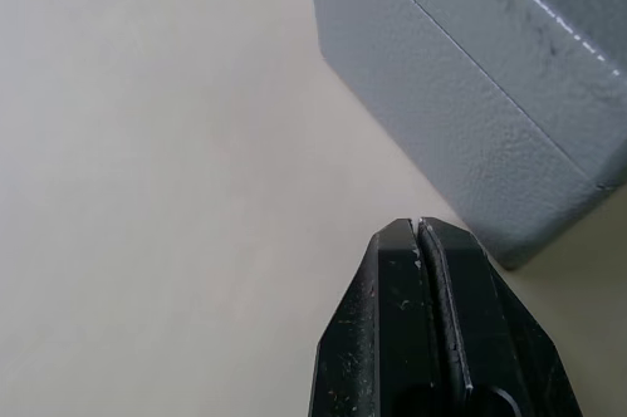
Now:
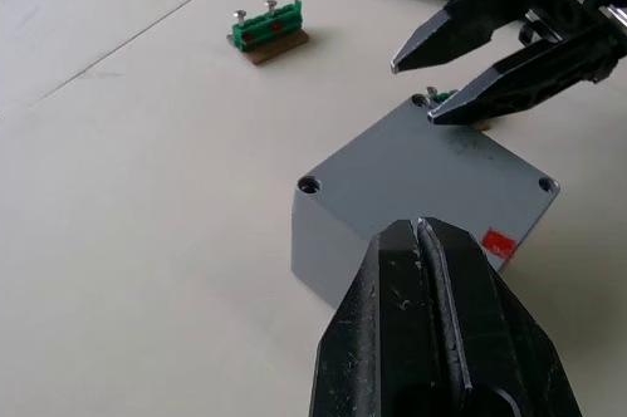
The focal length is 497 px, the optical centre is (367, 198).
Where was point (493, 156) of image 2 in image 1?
moved
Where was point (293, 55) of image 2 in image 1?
out of view
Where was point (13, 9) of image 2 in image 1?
out of view
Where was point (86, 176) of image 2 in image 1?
out of view
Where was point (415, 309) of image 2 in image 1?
on the gripper
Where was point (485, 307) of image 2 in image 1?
on the gripper
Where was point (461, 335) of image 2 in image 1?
on the gripper
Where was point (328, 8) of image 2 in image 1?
out of view
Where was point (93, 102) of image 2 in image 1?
out of view
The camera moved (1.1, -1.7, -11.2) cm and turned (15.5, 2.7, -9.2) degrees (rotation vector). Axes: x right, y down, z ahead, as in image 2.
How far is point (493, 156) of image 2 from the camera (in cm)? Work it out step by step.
Same point in image 1: it moved, so can't triangulate
Depth by eye ≈ 19.6 cm
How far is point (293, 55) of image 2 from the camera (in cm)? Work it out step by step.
Same point in image 1: out of view, so can't triangulate
Depth by eye ≈ 30.5 cm
